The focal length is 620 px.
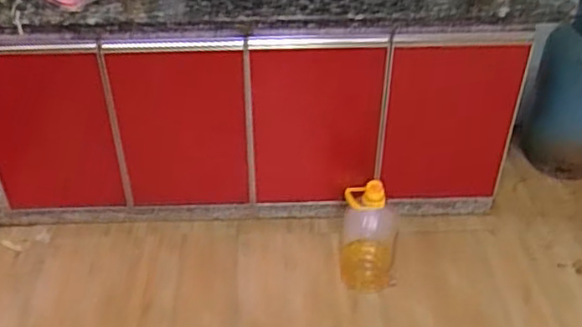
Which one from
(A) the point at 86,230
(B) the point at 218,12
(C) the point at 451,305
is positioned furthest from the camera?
(A) the point at 86,230

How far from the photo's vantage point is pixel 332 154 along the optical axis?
1957 millimetres

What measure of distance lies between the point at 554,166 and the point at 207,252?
3.806 feet

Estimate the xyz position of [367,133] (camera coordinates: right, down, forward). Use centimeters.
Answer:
(23.3, -9.2, 190.1)

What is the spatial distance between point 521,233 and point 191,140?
1.057 meters

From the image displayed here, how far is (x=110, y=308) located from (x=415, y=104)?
104.5 cm

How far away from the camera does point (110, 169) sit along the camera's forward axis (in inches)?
74.49

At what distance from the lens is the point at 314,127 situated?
189.2 centimetres

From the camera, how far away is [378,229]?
173.9cm

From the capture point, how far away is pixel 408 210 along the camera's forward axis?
1.969 m

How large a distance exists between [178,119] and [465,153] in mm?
864

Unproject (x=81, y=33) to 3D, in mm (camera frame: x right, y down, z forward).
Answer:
(-532, -330, 1568)

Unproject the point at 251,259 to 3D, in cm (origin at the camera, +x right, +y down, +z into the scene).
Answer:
(-11.3, 27.7, 178.7)

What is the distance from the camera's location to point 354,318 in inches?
65.36

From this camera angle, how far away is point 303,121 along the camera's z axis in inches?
73.49

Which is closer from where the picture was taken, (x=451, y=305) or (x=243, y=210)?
(x=451, y=305)

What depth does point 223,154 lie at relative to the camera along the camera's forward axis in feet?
6.508

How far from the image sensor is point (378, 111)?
183.0 centimetres

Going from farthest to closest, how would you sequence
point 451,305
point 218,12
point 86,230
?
point 86,230, point 451,305, point 218,12

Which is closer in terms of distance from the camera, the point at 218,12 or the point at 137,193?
the point at 218,12

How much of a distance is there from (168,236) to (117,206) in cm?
18.7

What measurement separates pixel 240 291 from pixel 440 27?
0.881 m

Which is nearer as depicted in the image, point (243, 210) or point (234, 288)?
point (234, 288)
